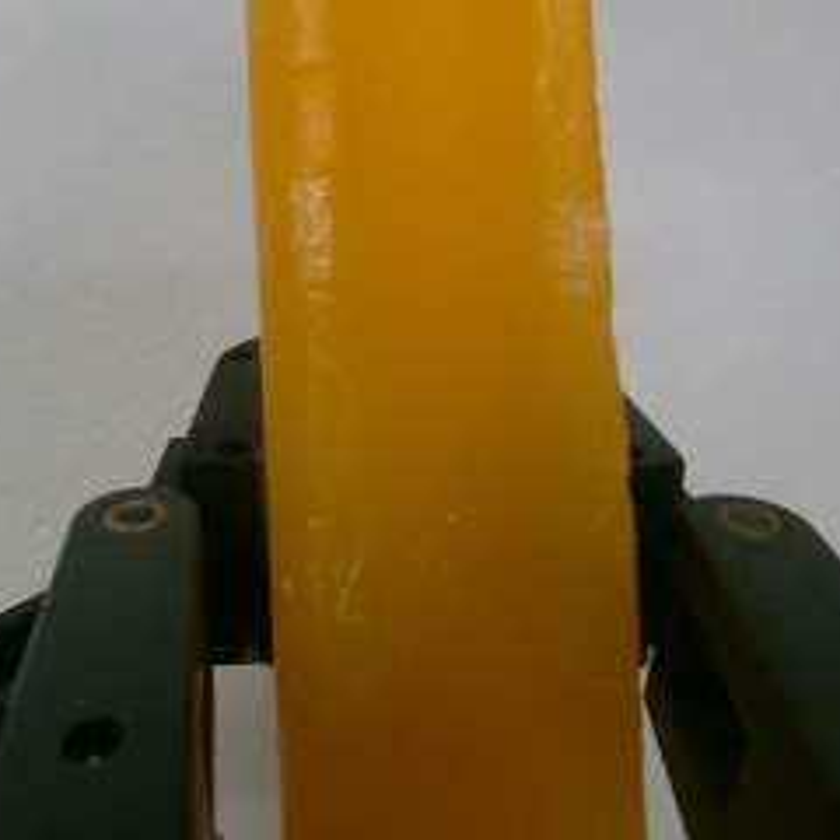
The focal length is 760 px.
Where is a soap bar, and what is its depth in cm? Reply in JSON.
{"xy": [449, 516], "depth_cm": 7.2}
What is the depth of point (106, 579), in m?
0.068
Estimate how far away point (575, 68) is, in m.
0.077
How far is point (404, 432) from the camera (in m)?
0.073
